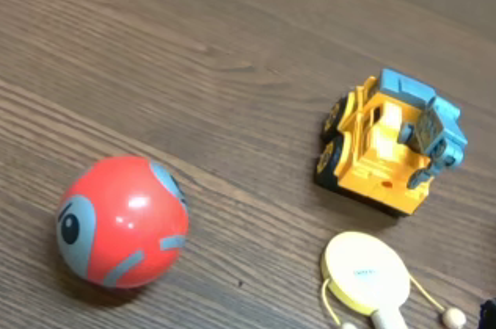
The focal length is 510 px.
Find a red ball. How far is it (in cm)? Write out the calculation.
Pixel: (121, 221)
Endpoints: (57, 222), (189, 222)
Apparent span = 189 - 57 = 132 px
True span ≈ 5.6 cm
Depth = focal length * true span / apparent span = 510 * 5.6 / 132 = 21.6 cm
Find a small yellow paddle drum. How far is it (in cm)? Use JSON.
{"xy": [369, 279], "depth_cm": 27.9}
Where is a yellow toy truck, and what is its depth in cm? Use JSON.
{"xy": [386, 143], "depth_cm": 29.2}
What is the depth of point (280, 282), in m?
0.272
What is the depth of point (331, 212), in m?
0.319
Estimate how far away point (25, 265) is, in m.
0.237
